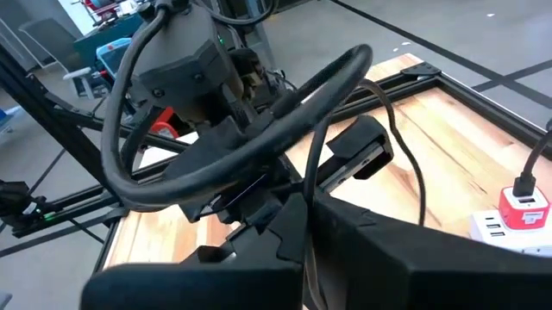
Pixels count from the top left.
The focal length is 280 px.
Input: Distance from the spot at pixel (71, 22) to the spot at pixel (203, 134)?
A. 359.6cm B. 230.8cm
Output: A. 359.6cm
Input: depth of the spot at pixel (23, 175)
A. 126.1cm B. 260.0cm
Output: B. 260.0cm
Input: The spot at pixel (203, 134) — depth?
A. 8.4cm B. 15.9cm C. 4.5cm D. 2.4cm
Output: B. 15.9cm
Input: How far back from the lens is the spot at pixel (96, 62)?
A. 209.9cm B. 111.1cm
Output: A. 209.9cm
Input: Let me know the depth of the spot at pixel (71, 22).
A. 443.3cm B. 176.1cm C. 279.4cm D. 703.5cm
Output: C. 279.4cm
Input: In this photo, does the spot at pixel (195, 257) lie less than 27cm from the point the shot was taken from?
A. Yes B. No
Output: A. Yes
